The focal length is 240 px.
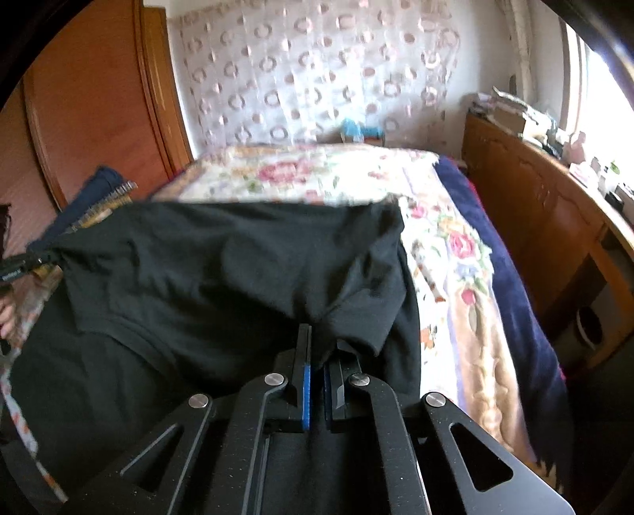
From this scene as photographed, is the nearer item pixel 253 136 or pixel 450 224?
pixel 450 224

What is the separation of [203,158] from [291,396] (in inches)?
60.91

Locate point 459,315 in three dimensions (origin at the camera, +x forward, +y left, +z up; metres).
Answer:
(0.519, -0.346, -0.108)

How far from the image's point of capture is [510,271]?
0.579 meters

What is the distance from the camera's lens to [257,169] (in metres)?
1.149

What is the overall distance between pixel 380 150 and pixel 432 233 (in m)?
0.724

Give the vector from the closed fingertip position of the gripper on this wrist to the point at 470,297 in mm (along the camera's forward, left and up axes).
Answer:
(417, -397, -32)

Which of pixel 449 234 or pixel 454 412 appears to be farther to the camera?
pixel 449 234

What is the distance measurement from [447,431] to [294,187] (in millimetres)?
1025

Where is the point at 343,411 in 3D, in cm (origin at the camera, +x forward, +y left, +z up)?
(6.9, -0.9, -4.4)

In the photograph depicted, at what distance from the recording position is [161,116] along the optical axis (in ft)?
3.153

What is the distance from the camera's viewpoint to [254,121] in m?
1.728

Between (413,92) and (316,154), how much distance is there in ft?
3.294

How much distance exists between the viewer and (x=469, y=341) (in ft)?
1.519

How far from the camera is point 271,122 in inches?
68.15

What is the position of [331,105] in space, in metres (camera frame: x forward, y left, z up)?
(1.591, -0.112, 1.266)

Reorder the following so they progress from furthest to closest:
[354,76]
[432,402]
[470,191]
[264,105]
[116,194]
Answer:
1. [264,105]
2. [354,76]
3. [470,191]
4. [116,194]
5. [432,402]

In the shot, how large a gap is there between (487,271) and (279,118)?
1.834 meters

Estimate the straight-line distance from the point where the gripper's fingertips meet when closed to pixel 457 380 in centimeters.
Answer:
43.3

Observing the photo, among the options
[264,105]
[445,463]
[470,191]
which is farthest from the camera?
[264,105]

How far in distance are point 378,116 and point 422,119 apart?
1.153 feet

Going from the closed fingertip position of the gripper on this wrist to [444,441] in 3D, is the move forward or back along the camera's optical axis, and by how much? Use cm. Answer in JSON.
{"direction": "back", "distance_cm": 8.1}

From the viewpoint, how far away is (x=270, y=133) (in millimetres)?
1801

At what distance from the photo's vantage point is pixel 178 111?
157.2 centimetres

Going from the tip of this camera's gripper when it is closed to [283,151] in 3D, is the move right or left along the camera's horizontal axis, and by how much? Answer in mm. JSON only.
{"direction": "left", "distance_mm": 188}

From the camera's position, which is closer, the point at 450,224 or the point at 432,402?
the point at 432,402

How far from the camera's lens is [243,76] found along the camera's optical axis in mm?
1432
